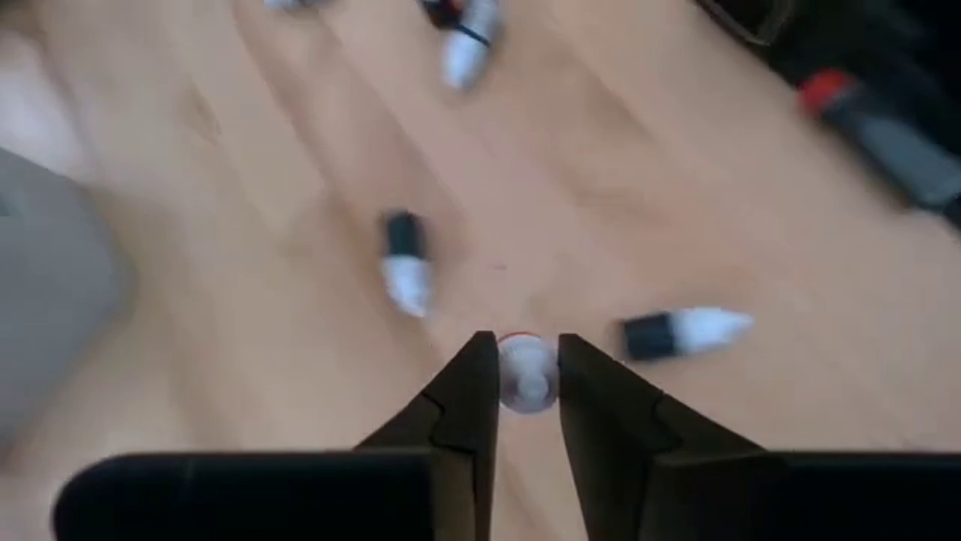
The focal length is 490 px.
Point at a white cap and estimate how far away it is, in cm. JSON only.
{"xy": [529, 358], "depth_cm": 10.6}
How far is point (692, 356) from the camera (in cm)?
20.0
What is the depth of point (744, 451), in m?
0.06
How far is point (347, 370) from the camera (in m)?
0.24
